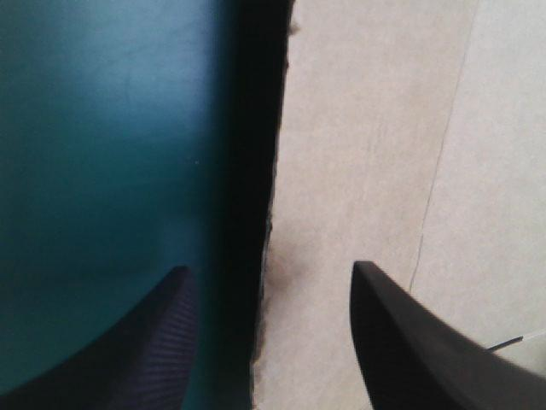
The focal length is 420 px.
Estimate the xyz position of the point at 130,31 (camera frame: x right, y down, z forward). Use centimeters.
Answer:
(-3.8, -4.1, 11.5)

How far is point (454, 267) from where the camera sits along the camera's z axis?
224 mm

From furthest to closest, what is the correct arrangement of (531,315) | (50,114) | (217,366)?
(531,315) → (217,366) → (50,114)

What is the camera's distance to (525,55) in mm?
192

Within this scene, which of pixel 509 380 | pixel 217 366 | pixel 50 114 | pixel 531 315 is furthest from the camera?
pixel 531 315

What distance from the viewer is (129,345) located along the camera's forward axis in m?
0.077

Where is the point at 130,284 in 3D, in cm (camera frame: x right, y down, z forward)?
(-4.6, 3.4, 14.2)

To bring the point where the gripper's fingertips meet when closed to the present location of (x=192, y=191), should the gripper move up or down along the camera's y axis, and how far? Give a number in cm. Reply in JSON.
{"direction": "up", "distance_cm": 2.9}

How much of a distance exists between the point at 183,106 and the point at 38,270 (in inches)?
2.56

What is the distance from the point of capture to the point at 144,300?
9.6 centimetres

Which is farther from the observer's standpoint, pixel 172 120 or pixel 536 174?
pixel 536 174

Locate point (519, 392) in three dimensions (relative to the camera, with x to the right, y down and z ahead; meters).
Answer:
(0.036, 0.030, 0.061)

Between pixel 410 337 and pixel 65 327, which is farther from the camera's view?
pixel 65 327

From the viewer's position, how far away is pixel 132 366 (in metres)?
0.070

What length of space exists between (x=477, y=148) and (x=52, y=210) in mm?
179

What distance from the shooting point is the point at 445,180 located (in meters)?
0.197

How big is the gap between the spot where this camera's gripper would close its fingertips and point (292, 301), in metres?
0.039

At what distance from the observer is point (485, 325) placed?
0.260m

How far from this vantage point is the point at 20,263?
0.123m

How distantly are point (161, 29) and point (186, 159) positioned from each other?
0.128 ft

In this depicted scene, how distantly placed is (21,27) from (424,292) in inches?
8.06

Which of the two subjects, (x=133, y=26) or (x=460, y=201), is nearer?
(x=133, y=26)

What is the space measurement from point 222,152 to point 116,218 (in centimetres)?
3.9

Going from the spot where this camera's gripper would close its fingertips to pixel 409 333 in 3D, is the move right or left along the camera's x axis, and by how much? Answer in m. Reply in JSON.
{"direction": "right", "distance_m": 0.025}

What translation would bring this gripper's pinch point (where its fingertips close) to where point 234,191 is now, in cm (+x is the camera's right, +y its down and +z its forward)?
(-1.4, -2.9, 2.7)

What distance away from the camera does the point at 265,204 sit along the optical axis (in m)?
0.155

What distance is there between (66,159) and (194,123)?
0.038 meters
